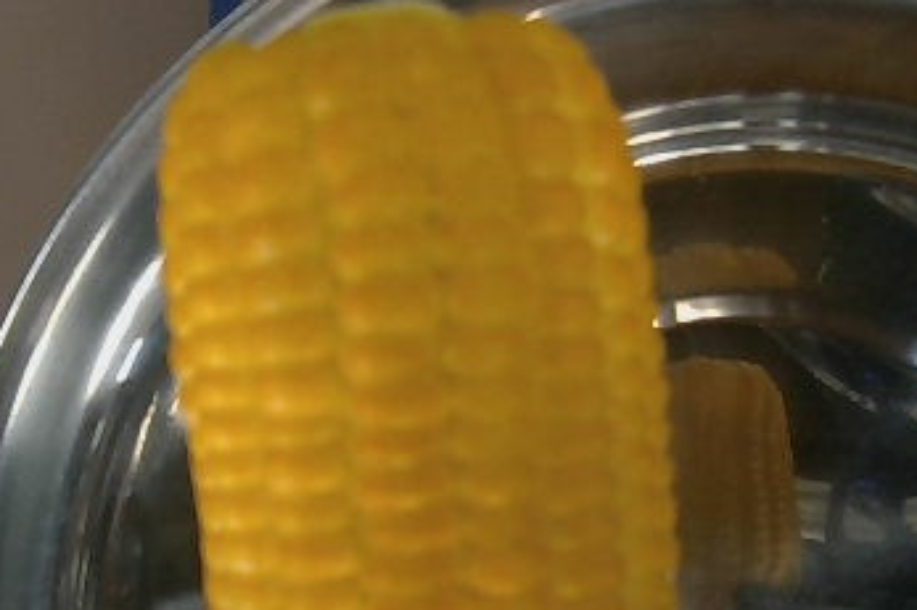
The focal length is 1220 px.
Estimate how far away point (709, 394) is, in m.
0.25
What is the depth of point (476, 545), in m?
0.11
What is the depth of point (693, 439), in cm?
25.2
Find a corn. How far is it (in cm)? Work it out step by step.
Location: (418, 347)
Edge pixels: (205, 551), (670, 505)
Size in the image = √((670 − 205)² + (551 − 505)²) = 467 px
Physical size ≈ 4.6 cm
Distance = focal length × physical size ÷ size in the image = 1220 × 4.6 ÷ 467 = 12.0 cm
